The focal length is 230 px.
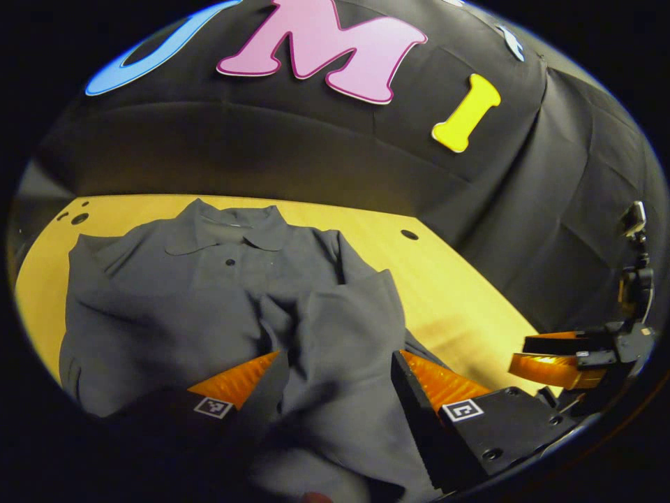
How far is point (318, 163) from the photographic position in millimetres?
470

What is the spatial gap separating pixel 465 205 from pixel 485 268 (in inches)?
10.43

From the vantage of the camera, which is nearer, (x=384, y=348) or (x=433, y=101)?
(x=384, y=348)

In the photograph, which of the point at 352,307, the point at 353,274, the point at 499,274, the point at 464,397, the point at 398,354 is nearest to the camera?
the point at 464,397

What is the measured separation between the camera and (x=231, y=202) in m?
0.463

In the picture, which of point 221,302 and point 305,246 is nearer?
point 221,302

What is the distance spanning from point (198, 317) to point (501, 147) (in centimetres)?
91.9

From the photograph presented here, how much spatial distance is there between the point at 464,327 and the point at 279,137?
577 mm

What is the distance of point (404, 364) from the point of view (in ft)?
0.378

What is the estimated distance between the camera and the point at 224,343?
0.629 ft

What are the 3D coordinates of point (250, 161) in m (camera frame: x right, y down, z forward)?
(-0.181, -0.221, 0.420)

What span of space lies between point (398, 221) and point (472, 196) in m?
0.313

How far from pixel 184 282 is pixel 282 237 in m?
0.192

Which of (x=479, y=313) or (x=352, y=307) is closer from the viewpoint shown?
(x=352, y=307)

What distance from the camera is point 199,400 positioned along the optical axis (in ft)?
0.197

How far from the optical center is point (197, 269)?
0.276 m

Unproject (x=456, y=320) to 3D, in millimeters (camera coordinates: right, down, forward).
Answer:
(246, 156, 384)

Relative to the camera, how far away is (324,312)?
0.798 feet

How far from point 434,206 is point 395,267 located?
0.380 m

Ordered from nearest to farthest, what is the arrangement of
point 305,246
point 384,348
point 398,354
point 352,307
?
point 398,354
point 384,348
point 352,307
point 305,246

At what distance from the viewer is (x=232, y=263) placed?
1.023 ft

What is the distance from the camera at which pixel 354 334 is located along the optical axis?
225 mm

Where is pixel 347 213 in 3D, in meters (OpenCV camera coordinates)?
(0.032, -0.113, 0.575)
